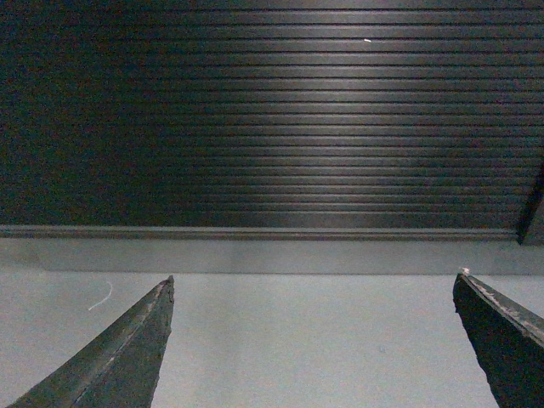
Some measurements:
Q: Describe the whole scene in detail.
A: A dark, horizontally slatted surface resembling a closed roller shutter fills the upper part of the view, with a pale grey band running beneath it. Below that is a plain, light grey surface with a faint curved mark on the left. Two dark, ridged gripper fingers reach in from the lower left and right.
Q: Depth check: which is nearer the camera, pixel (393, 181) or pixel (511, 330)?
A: pixel (511, 330)
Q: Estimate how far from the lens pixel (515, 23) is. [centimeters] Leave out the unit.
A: 59.0
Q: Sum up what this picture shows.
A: Two dark, ridged gripper fingers are held apart over a plain pale surface, facing a dark panel of horizontal slats.
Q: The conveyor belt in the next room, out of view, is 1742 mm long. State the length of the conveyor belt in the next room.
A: The conveyor belt in the next room is 1742 mm long.
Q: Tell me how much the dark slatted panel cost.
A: I can't tell what the dark slatted panel cost from a photo.
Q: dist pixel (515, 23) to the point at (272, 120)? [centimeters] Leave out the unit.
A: 45.5
